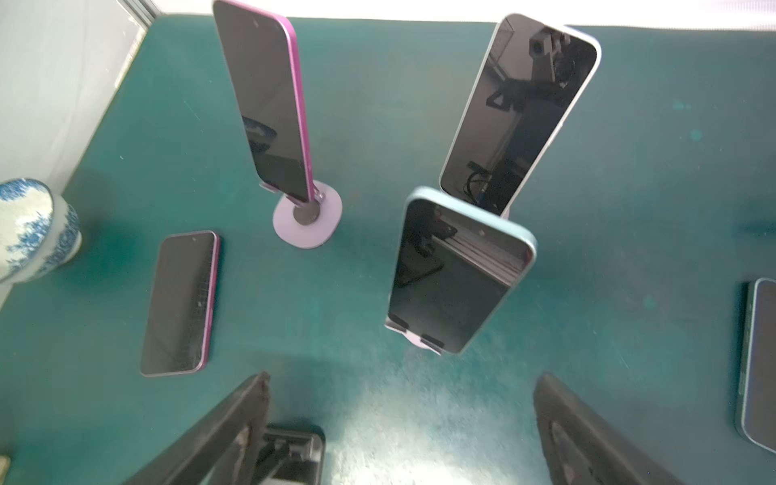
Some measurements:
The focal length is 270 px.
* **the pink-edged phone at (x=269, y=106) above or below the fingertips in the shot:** Above.
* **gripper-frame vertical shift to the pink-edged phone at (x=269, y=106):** Up 8 cm.
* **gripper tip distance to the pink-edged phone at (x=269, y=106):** 22 cm.
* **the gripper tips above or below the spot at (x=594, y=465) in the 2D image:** Above.
